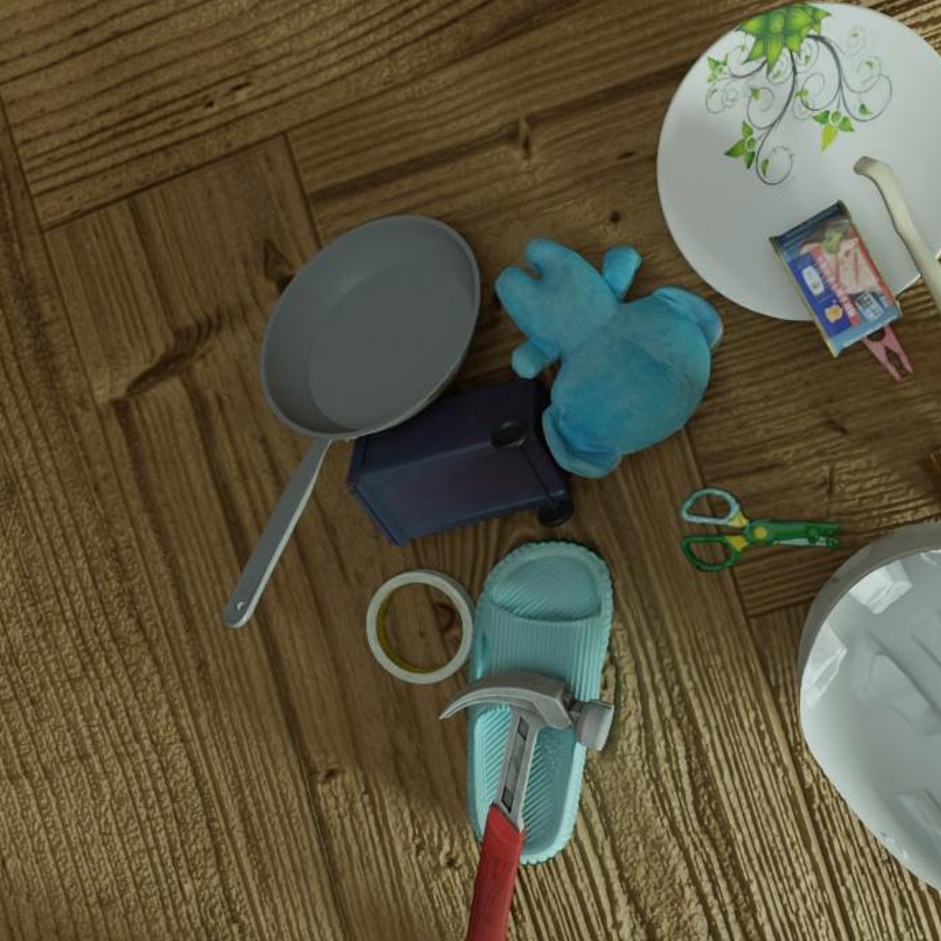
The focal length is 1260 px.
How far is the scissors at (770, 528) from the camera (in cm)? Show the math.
Edges: (683, 502), (835, 547)
Actual size parallel to the image plane: about 12.4 cm
Size in pixels = sqrt((835 - 683)^2 + (547 - 502)^2) = 159 px
Distance = focal length * actual size / size in pixels = 1260 * 12.4 / 159 = 98.3 cm
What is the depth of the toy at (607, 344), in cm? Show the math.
Edges: (607, 251), (607, 474)
Actual size parallel to the image plane: about 17.0 cm
Size in pixels = 474 - 251 = 223 px
Distance = focal length * actual size / size in pixels = 1260 * 17.0 / 223 = 96.1 cm
